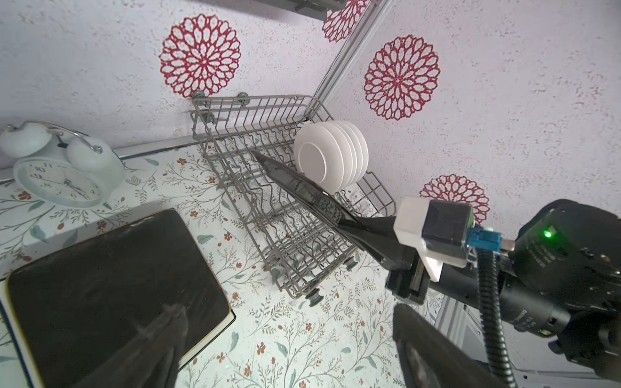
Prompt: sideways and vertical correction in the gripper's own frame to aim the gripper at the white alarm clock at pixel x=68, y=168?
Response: Left: 31.0cm / down: 2.1cm

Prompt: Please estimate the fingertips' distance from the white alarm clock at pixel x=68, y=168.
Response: About 38.5cm

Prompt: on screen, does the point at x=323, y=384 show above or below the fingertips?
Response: Below

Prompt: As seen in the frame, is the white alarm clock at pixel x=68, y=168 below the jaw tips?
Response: No

